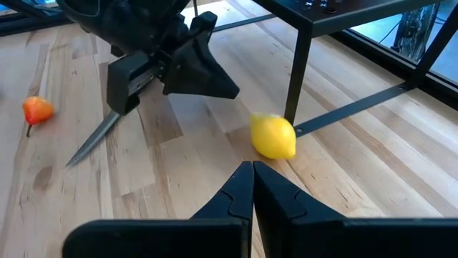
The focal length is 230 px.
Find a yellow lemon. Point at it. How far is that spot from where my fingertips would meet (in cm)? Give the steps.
Where the fingertips would meet: pixel (256, 169), depth ≈ 10.9 cm
Yellow lemon: pixel (273, 130), depth ≈ 23.3 cm
Ahead = object depth - fingertip depth = 23.3 - 10.9 = 12.4 cm
Right of the fingertips ≈ 2.8 cm
Down from the fingertips ≈ -1.8 cm
Total distance = sqrt(ahead^2 + right^2 + down^2) = sqrt(12.4^2 + 2.8^2 + (-1.8)^2) = 12.8 cm
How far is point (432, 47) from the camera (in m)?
0.283
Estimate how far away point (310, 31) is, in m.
0.170
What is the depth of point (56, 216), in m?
0.215
